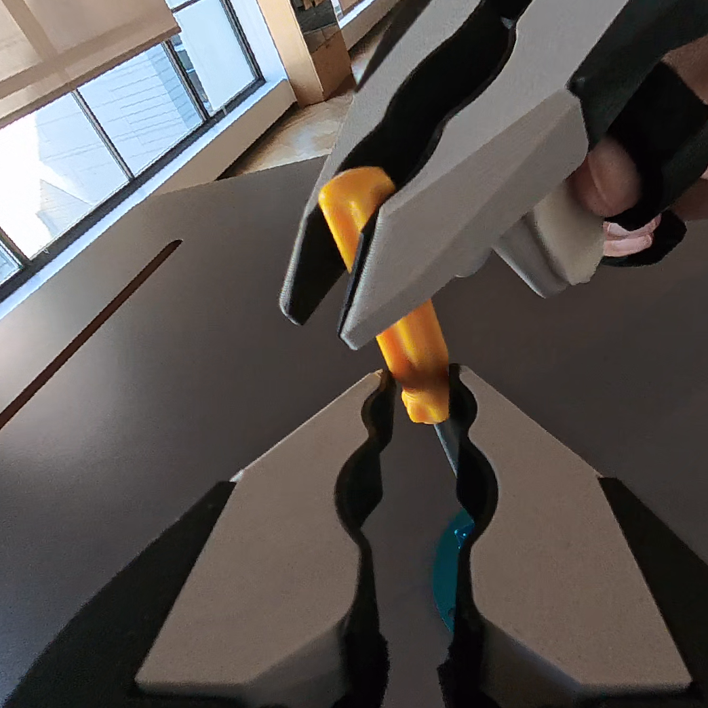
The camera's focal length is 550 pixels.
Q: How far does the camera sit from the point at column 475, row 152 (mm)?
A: 109
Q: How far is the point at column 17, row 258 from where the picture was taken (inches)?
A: 151.0
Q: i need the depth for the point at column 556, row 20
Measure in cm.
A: 12.0
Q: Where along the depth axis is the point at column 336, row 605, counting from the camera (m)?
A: 0.070
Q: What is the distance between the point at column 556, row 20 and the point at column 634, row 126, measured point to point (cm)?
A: 2.7
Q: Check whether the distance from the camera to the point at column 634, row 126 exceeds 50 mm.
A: Yes
